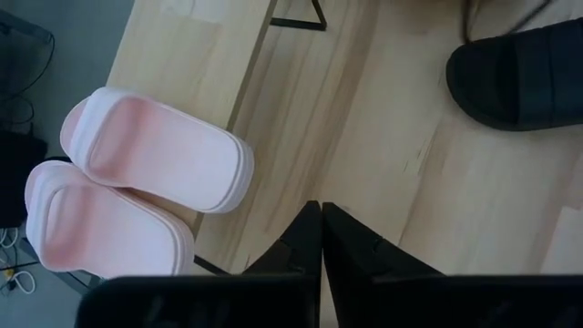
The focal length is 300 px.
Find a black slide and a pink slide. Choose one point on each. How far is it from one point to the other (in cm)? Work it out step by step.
Black slide: pixel (515, 72), depth ≈ 29.8 cm
Pink slide: pixel (144, 148), depth ≈ 29.0 cm
Difference across the image ≈ 38.2 cm
Depth difference = 29.8 − 29.0 = 0.8 cm
Straight-line distance = √(difference across the image² + depth difference²) = √(38.2² + 0.8²) = 38.2 cm
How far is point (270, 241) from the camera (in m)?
0.416
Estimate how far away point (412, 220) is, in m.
0.356
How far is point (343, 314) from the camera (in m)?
0.076
